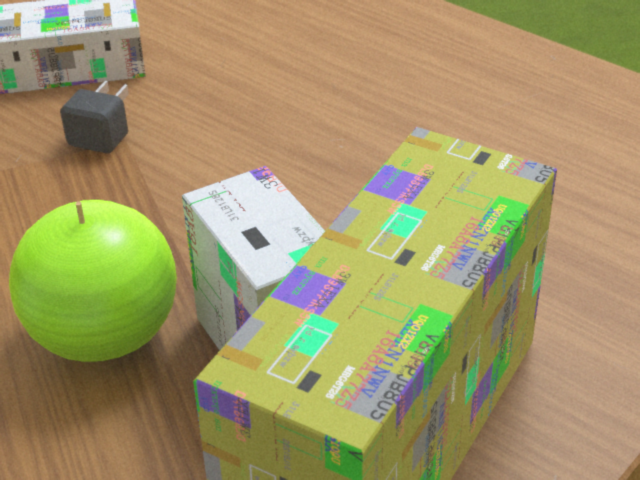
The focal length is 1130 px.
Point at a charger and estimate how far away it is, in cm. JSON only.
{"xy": [95, 119], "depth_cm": 61.4}
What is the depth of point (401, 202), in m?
0.432
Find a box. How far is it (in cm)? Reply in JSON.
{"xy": [388, 325], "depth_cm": 38.1}
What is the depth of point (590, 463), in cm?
45.9
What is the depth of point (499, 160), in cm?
45.1
